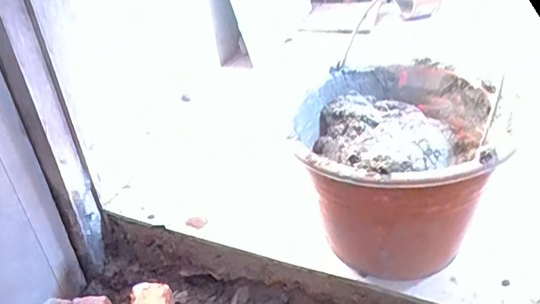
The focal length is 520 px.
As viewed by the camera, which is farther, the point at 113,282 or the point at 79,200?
the point at 113,282

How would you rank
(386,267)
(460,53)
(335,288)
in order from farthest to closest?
1. (460,53)
2. (335,288)
3. (386,267)

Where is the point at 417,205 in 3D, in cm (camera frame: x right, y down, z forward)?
(15.9, 5.8, 55.9)

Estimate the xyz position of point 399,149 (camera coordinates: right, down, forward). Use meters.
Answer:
(0.150, -0.003, 0.601)

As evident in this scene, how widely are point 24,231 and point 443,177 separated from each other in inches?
22.60

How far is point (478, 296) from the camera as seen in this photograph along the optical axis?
631 mm

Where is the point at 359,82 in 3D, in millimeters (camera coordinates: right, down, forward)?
(126, -97, 730)

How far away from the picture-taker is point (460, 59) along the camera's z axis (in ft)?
4.834

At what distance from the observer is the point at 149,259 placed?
81.9cm

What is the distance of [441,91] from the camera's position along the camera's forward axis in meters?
0.717

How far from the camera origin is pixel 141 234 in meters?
0.799

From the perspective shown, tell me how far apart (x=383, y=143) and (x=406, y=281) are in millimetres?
175

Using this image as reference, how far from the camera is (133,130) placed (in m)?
0.939

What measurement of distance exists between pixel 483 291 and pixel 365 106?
0.272m

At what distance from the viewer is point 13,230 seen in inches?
28.11

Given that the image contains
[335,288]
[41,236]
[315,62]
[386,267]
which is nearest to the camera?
[386,267]

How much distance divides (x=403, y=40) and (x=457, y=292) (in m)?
0.864

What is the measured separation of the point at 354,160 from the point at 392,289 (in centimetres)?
18.0

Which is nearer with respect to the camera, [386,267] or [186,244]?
[386,267]

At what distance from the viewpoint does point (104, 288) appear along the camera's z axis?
0.856 m

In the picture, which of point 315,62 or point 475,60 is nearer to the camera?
point 315,62

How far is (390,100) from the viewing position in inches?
28.31

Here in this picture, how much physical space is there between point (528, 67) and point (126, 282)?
4.214 feet
